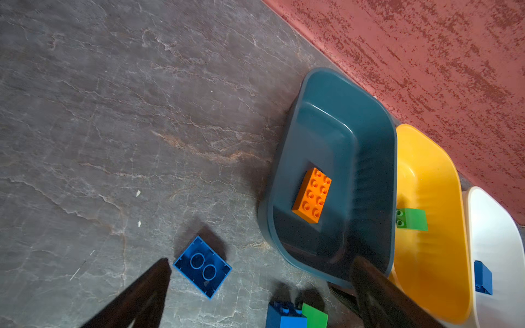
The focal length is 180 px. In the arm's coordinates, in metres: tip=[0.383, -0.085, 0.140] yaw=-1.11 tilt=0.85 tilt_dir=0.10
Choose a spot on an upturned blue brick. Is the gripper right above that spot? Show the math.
Upturned blue brick: at (202, 266)
Where the gripper would land: (215, 246)
Gap right in the picture ≈ -0.013 m
Gap up in the picture ≈ -0.016 m
Picture right, in the arm's axes = (cos(yaw), sin(yaw)) = (cos(-1.11), sin(-1.11)) = (0.445, -0.896)
Picture up, in the arm's axes = (-sin(yaw), cos(yaw)) = (0.896, 0.445)
Move = gap right · picture right + gap up · picture up = -0.013 · (0.445, -0.896) + (-0.016) · (0.896, 0.445) = (-0.020, 0.005) m
New position = tip + move = (0.383, -0.085) + (-0.020, 0.005) = (0.363, -0.080) m
Length of the move = √((-0.020)² + 0.005²) = 0.021 m
Lined up (within 0.02 m)? 0.021 ≥ 0.02, so no
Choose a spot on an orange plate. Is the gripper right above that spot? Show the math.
Orange plate: at (312, 195)
Where the gripper would land: (215, 246)
Gap right in the picture ≈ 0.119 m
Gap up in the picture ≈ 0.056 m
Picture right, in the arm's axes = (cos(yaw), sin(yaw)) = (cos(-1.11), sin(-1.11)) = (0.445, -0.896)
Picture up, in the arm's axes = (-sin(yaw), cos(yaw)) = (0.896, 0.445)
Move = gap right · picture right + gap up · picture up = 0.119 · (0.445, -0.896) + 0.056 · (0.896, 0.445) = (0.103, -0.082) m
New position = tip + move = (0.383, -0.085) + (0.103, -0.082) = (0.486, -0.167) m
Length of the move = √(0.103² + (-0.082)²) = 0.132 m
Lined up (within 0.02 m)? 0.132 ≥ 0.02, so no
